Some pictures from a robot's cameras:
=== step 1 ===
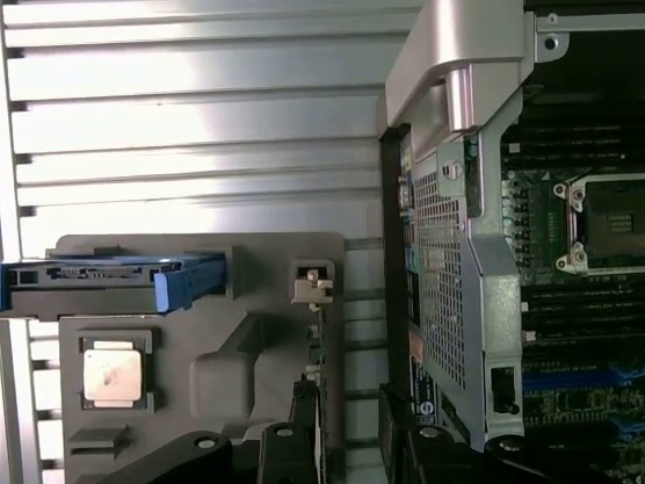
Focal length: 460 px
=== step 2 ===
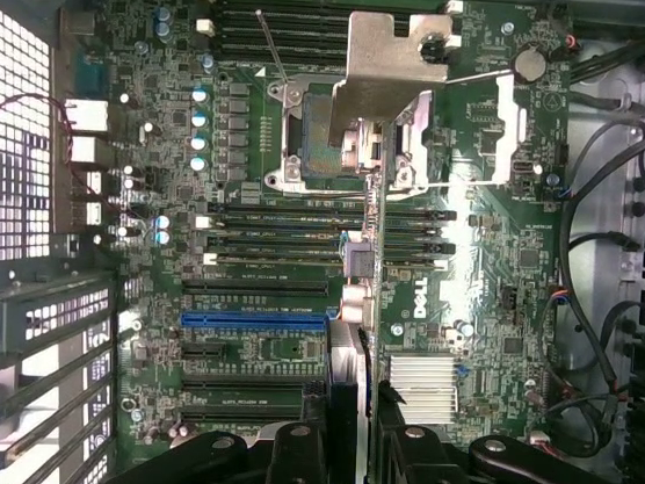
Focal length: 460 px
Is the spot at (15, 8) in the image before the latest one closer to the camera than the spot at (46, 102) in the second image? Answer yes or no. no
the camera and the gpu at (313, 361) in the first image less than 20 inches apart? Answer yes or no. yes
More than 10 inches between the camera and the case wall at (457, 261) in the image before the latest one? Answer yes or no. no
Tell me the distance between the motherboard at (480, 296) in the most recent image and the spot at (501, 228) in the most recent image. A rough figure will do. about 2 inches
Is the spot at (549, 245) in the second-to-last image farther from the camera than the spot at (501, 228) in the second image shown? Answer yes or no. yes
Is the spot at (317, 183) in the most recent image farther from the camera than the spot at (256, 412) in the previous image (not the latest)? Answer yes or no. no
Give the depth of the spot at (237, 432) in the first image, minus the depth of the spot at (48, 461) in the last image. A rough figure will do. 5 inches
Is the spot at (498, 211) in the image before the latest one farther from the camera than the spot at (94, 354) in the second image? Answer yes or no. no
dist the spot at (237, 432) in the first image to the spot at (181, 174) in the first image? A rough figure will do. about 8 inches
